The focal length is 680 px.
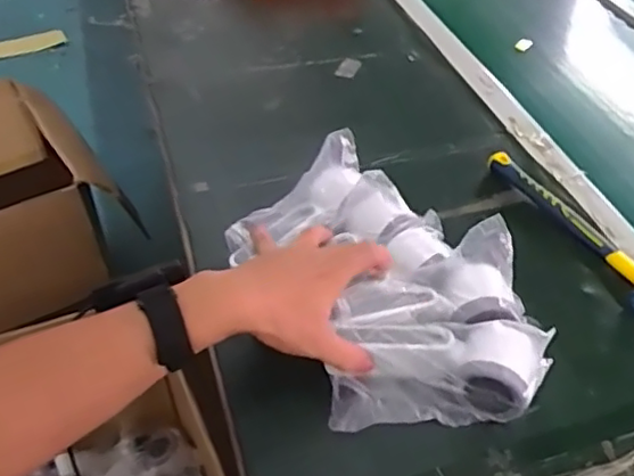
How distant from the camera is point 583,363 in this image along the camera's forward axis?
563mm

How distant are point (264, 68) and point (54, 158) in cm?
69.9

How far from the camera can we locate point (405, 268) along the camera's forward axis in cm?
57.4

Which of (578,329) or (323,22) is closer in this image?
(578,329)

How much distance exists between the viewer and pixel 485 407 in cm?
51.3

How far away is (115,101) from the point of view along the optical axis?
1.996 m

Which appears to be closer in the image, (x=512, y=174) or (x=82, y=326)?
(x=82, y=326)

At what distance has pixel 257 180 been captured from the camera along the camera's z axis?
75.4cm

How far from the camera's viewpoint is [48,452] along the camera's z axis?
44.9 cm

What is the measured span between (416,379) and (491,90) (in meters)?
0.479

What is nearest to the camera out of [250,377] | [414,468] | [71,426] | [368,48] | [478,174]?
[71,426]

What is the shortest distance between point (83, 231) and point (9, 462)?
0.800m

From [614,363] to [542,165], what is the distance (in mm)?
273

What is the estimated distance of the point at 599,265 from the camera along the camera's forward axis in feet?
2.104

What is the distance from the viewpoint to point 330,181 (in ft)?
2.123

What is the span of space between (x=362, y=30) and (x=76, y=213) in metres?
0.580

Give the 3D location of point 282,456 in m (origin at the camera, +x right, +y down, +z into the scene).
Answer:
(-0.025, 0.163, 0.509)

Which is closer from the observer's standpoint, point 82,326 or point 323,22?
point 82,326

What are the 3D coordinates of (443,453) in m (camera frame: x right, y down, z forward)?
(0.095, 0.163, 0.506)

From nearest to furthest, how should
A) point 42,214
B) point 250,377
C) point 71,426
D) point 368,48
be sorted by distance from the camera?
point 71,426 → point 250,377 → point 368,48 → point 42,214

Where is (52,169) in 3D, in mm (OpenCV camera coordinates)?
(-538, -141, 1424)

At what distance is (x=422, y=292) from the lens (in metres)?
0.563

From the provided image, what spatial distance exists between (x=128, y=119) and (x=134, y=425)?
1.001 meters
